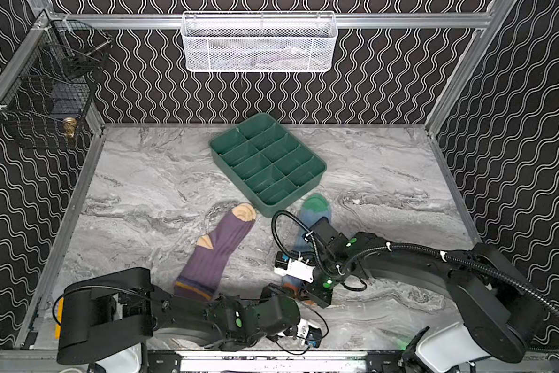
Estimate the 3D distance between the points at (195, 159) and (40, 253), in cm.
50.5
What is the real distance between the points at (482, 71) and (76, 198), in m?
1.27
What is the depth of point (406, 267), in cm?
54.9
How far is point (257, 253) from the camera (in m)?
0.94
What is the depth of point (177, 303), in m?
0.52
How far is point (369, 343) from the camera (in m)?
0.81
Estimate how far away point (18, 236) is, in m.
0.84
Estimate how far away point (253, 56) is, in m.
0.98
